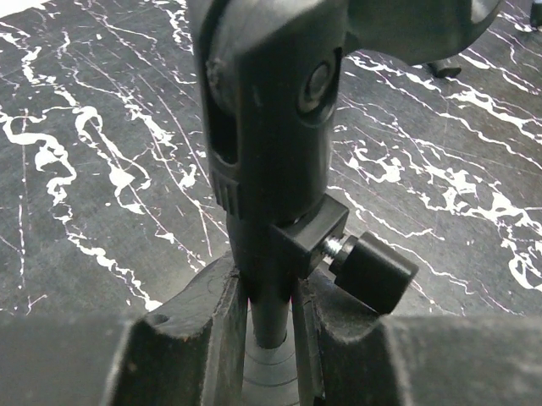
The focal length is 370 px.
(1) Give the depth of the spot at (461,232) relative to the camera.
Solution: around 25.1 centimeters
(2) Report the depth value at the spot at (468,225).
Solution: around 25.4 centimeters
(3) Given the spot at (81,330) and the spot at (434,276), return the one farther from the camera.
Solution: the spot at (434,276)
(4) How far is the spot at (136,209) from me, looking through this camera?
Solution: around 25.1 centimeters
(5) What's the distance to the spot at (190,276) from the camera position?
Solution: around 22.6 centimeters
(6) Report the depth value at the spot at (238,292).
Solution: around 10.5 centimeters
